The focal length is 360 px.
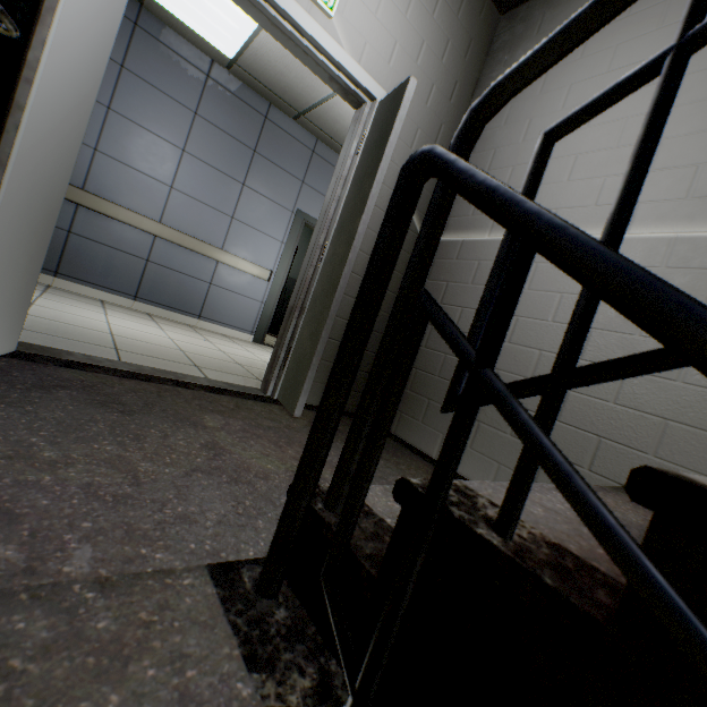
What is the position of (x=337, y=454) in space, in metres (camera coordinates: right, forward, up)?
(-0.08, 1.76, -0.49)

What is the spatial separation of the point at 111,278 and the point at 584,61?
16.4 ft

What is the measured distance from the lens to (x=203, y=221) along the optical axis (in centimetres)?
491

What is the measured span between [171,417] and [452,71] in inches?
120

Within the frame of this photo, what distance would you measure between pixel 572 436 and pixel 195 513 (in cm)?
171

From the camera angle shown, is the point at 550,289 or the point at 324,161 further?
the point at 324,161

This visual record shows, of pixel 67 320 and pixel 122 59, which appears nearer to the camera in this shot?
pixel 67 320

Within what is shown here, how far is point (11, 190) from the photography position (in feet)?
3.95

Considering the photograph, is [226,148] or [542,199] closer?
[542,199]

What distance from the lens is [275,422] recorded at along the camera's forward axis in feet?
6.36

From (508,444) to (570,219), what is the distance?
132 cm

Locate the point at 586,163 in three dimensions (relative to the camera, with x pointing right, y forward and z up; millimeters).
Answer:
(1326, 2061, 1081)

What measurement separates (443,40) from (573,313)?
3033 millimetres

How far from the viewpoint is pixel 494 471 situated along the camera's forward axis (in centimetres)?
203

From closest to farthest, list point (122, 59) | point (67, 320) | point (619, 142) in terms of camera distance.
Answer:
point (619, 142)
point (67, 320)
point (122, 59)

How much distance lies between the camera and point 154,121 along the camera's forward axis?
435 cm

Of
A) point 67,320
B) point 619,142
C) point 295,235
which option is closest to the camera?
point 619,142

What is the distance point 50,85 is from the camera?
122 cm

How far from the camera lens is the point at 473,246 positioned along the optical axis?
252 cm

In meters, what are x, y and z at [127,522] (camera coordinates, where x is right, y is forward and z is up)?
(-0.50, 0.81, -0.38)

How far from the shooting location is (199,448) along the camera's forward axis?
131 cm

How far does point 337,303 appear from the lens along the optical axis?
2122 millimetres

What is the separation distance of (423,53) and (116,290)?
419cm
